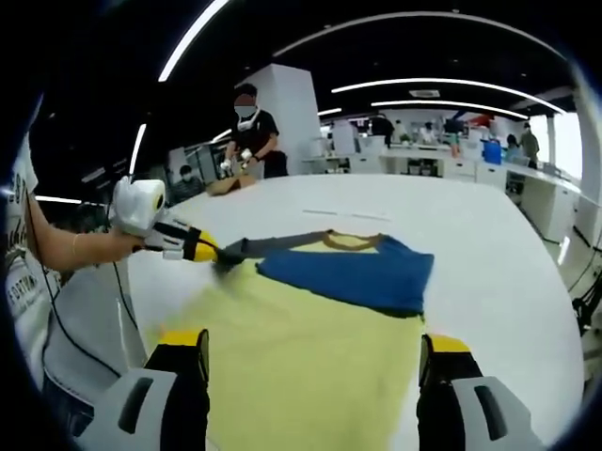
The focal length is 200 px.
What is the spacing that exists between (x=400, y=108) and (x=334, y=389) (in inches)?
257.83

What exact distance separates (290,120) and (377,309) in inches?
130.32

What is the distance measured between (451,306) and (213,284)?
1.286ft

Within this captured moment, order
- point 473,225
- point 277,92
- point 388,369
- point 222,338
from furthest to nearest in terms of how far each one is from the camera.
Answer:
1. point 277,92
2. point 473,225
3. point 222,338
4. point 388,369

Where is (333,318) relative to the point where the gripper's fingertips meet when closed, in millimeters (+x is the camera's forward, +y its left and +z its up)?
(105, -17, -39)

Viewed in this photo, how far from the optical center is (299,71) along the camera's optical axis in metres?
2.767

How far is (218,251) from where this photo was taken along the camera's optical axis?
30.5 centimetres

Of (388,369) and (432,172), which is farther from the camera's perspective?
(432,172)

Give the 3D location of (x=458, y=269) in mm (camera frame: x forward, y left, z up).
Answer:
(270, -251, -48)

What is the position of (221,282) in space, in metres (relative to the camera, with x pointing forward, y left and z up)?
(0.339, 0.165, -0.076)

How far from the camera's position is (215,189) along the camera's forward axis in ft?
4.343

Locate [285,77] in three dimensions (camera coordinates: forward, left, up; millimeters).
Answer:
(2559, 434, 2819)

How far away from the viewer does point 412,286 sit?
252 mm

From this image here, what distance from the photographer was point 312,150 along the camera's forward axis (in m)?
2.798

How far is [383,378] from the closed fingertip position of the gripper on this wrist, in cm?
9.4

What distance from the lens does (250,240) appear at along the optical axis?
508 millimetres

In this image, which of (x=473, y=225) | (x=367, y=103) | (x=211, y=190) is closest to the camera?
(x=473, y=225)

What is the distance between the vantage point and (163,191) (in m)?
0.216

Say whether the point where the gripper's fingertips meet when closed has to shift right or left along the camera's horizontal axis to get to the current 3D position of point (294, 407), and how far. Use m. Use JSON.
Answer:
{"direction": "left", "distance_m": 0.026}

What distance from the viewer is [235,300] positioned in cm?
28.8

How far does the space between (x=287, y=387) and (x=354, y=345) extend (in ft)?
0.272

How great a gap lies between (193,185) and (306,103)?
244.4cm

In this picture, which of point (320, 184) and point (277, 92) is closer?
point (320, 184)

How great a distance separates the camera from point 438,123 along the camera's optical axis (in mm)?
4025

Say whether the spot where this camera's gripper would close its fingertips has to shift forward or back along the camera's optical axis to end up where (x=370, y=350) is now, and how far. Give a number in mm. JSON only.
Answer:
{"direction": "forward", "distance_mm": 50}

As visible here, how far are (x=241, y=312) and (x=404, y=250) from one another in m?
0.299

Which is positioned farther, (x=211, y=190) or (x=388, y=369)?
(x=211, y=190)
